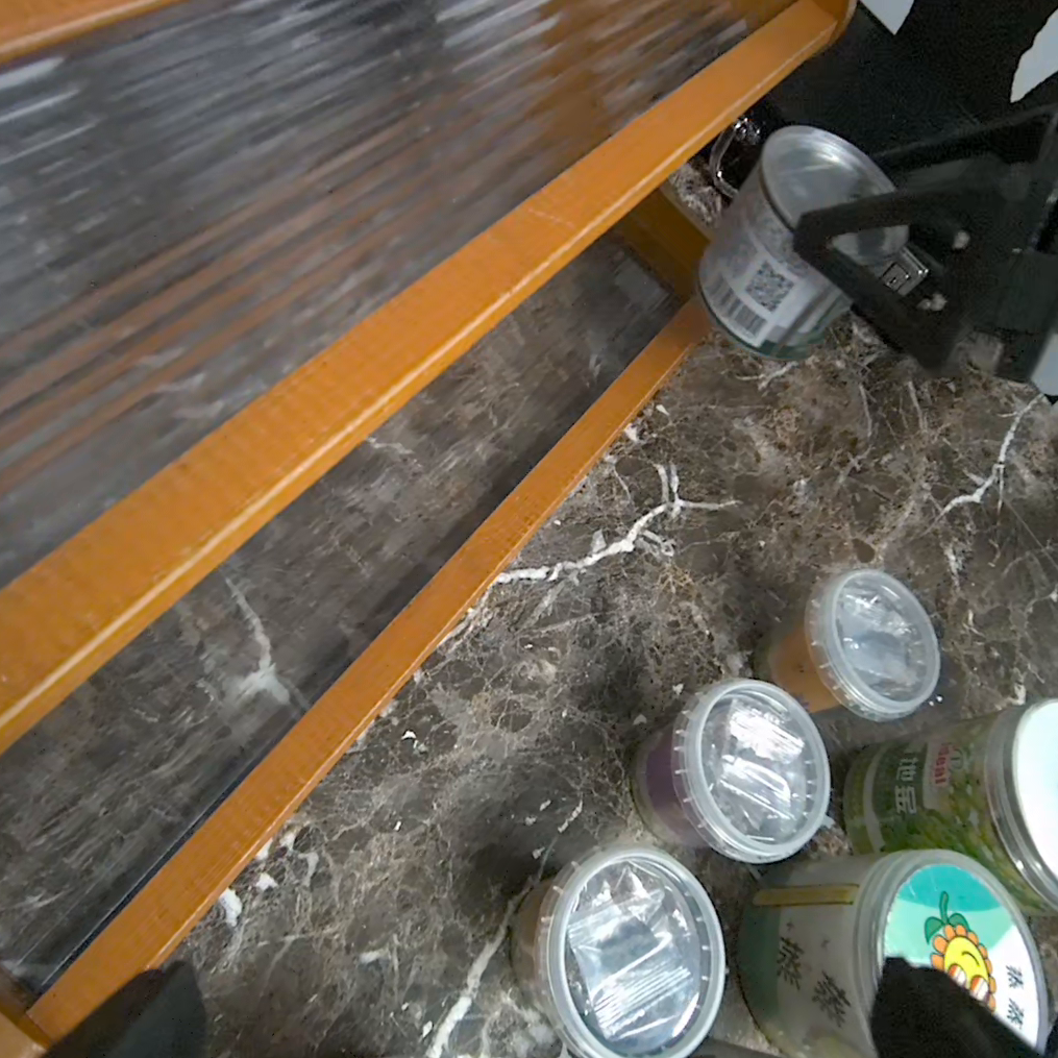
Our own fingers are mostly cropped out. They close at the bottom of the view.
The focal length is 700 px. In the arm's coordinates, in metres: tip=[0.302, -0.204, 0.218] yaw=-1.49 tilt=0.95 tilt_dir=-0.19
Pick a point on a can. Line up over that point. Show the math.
Can: pixel (777, 303)
Going straight down, the gripper lands at: (359, 963)
Error right in the picture ~ 0.144 m
Error up in the picture ~ 0.250 m
Picture right, in the arm's axes = (cos(yaw), sin(yaw)) = (cos(-1.49), sin(-1.49)) = (0.081, -0.997)
Picture up, in the arm's axes = (-sin(yaw), cos(yaw)) = (0.997, 0.081)
Move = error right * picture right + error up * picture up = 0.144 * (0.081, -0.997) + 0.250 * (0.997, 0.081) = (0.261, -0.123) m
Target = tip + move = (0.302, -0.204) + (0.261, -0.123) = (0.563, -0.327) m
Distance to move = sqrt(0.261**2 + (-0.123)**2) = 0.289 m
Already lined up (within 0.02 m)? 0.289 >= 0.02, so no
